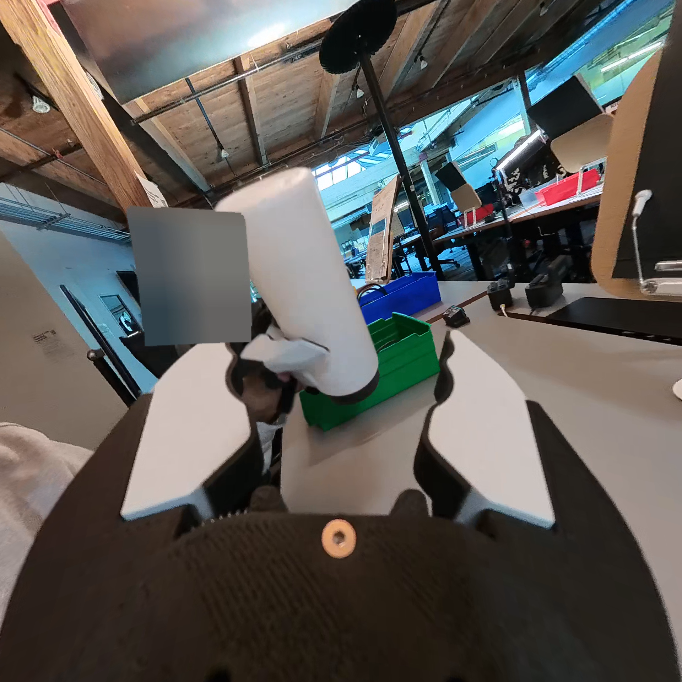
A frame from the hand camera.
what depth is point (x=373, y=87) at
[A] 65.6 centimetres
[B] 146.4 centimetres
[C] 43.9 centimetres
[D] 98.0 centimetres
B
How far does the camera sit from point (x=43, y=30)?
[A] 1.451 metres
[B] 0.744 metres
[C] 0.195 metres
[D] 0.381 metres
A
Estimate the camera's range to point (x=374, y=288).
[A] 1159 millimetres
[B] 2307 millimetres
A
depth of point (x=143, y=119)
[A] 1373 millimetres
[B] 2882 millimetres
B
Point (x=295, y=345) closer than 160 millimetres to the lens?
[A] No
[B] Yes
A
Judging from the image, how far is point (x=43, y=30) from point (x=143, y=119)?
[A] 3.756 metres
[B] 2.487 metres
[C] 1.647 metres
C
